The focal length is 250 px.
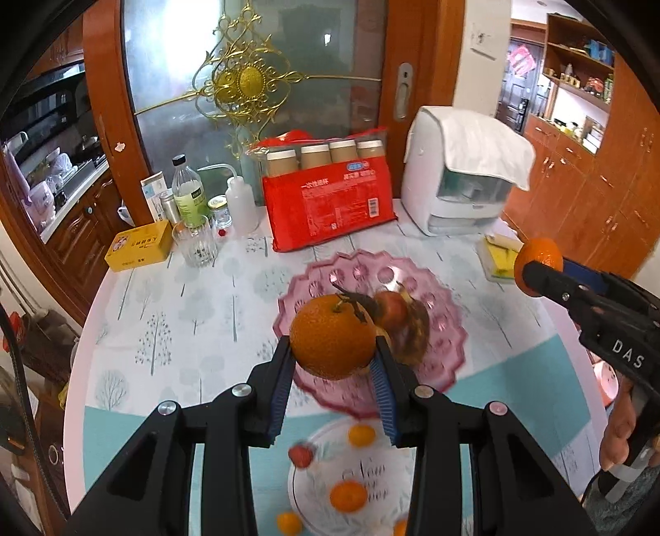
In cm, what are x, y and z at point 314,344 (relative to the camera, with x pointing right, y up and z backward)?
(-0.6, -2.6, -10.0)

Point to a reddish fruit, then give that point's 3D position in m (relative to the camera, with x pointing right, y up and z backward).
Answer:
[392,307], at (0.095, -0.042, -0.366)

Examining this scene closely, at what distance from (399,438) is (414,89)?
661 millimetres

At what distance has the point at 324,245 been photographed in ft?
1.762

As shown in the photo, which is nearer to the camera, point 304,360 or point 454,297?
point 304,360

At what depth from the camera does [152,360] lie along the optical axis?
0.348 m

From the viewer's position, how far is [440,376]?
298mm

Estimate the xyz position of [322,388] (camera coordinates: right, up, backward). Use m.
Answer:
(-0.007, -0.134, -0.293)

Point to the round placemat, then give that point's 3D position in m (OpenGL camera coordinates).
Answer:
[371,470], at (0.058, -0.255, -0.265)

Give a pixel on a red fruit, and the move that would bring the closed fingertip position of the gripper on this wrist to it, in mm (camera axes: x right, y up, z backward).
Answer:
(301,454), offset (-33, -181, -127)

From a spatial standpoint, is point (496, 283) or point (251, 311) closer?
point (251, 311)

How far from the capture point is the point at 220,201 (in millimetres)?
536

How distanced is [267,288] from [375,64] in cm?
55.5

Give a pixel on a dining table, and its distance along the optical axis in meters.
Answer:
(173, 313), 0.413 meters

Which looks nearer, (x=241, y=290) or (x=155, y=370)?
(x=155, y=370)

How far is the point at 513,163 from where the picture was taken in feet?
1.313

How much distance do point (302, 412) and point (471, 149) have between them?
53.4 centimetres

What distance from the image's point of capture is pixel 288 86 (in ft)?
1.440

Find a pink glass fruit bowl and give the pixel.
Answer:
[450,326]

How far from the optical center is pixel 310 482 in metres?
0.254

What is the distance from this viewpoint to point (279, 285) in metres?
0.465

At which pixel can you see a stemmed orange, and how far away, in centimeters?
(332, 342), 9.9 centimeters

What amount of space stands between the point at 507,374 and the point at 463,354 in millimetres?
150
